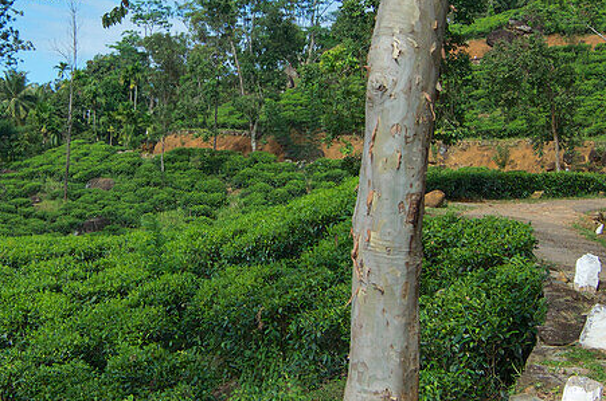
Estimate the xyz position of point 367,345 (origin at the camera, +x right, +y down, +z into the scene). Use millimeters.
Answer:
(288, 693, 3579)

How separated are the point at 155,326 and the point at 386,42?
18.2ft

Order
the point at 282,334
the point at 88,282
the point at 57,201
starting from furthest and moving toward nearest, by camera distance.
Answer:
the point at 57,201 → the point at 88,282 → the point at 282,334

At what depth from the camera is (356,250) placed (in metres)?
3.64

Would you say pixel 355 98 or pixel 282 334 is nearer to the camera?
pixel 282 334

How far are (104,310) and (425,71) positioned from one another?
20.3 ft

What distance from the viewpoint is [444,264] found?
797cm

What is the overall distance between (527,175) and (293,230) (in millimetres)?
12749

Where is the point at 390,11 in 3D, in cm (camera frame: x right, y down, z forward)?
(40, -92, 356)

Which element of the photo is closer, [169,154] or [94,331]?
[94,331]

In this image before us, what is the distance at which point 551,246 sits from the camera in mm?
10884

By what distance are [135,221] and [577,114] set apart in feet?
57.0

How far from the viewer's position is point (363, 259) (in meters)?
3.60

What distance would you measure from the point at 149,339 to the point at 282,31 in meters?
33.7

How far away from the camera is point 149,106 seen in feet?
144

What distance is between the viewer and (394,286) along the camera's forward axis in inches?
140

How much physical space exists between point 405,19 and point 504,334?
324 cm

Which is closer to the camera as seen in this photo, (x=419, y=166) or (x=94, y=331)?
(x=419, y=166)

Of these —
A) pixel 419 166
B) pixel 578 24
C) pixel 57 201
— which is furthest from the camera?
pixel 578 24

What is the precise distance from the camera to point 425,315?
6142 millimetres

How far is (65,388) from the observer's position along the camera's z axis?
678 cm

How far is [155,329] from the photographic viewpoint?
322 inches

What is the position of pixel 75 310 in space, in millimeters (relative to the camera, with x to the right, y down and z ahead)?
(-2903, 1405, 8922)
